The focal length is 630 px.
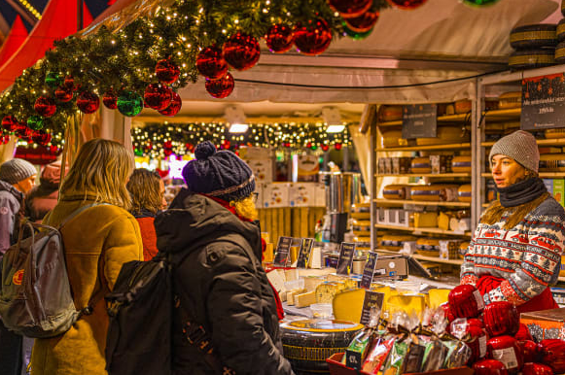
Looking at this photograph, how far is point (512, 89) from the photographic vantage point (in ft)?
18.9

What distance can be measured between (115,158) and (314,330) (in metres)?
1.18

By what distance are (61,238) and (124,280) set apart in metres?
0.68

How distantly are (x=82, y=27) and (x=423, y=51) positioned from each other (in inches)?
115

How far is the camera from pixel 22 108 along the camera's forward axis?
520cm

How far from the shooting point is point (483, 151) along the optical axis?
5.85 meters

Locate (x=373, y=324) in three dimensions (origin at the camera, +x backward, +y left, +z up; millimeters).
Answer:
(-2100, -308, -463)

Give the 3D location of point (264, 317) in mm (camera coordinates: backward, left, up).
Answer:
(-2021, 60, -420)

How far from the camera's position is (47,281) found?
255 cm

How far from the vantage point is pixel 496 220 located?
10.4 ft

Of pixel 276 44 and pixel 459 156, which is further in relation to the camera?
pixel 459 156

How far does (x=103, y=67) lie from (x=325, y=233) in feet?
24.3

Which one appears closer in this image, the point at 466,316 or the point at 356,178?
the point at 466,316

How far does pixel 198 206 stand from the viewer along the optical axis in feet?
6.63

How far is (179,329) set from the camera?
2002 mm

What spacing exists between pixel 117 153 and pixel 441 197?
434cm

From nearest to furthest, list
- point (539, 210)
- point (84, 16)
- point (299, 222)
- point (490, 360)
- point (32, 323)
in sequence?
point (490, 360)
point (32, 323)
point (539, 210)
point (84, 16)
point (299, 222)

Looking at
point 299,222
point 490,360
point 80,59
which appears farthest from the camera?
point 299,222

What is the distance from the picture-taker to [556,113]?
5051 mm

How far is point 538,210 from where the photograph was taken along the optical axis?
117 inches

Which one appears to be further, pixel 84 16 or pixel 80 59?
pixel 84 16

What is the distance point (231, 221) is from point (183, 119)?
9.32m

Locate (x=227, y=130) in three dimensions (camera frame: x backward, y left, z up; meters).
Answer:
(-15.26, 1.35, 1.39)
